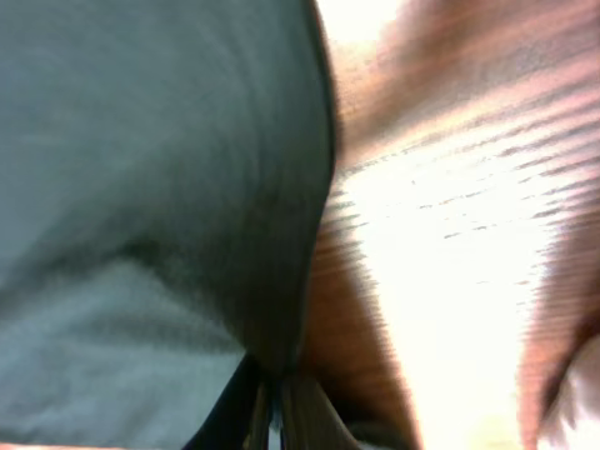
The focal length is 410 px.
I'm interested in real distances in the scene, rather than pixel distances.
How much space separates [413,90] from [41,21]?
0.094 m

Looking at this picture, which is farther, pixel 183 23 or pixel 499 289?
pixel 499 289

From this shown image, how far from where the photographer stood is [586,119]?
89mm

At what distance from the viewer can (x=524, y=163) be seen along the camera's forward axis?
9.7 cm

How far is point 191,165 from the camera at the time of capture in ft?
0.387

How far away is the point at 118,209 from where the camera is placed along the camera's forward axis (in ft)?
0.435

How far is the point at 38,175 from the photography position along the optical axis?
0.132m

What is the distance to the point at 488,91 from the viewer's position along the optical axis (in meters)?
0.089

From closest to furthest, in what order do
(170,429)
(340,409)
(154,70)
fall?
(154,70) < (340,409) < (170,429)

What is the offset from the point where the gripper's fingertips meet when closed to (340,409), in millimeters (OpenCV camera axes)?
(23, 42, 74)

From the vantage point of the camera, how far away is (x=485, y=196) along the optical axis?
0.104m

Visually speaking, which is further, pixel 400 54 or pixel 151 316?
pixel 151 316

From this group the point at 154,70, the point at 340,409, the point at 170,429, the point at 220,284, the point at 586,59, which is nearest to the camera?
the point at 586,59

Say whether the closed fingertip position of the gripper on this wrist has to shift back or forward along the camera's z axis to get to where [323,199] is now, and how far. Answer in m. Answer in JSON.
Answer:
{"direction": "forward", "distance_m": 0.019}

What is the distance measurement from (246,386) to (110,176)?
86 mm

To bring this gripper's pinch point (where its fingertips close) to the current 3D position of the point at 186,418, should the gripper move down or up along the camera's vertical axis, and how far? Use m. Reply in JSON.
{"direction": "down", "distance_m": 0.058}

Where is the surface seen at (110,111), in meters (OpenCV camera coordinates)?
(-0.054, -0.032, 0.112)

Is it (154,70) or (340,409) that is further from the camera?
(340,409)

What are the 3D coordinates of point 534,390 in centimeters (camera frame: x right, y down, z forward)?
(7.9, 5.6, 14.2)

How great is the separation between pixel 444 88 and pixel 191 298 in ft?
0.346

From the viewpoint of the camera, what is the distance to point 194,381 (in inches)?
6.83

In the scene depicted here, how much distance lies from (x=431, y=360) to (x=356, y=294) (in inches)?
1.55

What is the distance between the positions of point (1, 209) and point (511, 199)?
0.169 m

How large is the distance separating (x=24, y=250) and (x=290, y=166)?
11.7 centimetres

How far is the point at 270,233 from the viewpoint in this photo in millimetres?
125

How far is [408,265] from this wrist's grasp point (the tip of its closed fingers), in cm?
5.2

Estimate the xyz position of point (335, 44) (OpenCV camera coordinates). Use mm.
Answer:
(8, -40, 89)
